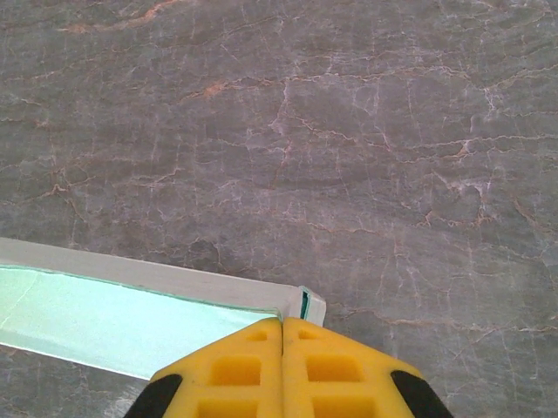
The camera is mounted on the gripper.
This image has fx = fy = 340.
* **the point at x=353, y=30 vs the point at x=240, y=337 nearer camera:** point at x=240, y=337
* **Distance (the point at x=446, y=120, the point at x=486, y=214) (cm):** 7.1
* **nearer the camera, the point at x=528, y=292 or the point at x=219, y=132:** point at x=528, y=292
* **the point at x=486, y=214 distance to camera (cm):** 21.8
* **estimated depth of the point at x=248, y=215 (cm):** 24.5
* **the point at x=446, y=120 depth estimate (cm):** 24.0
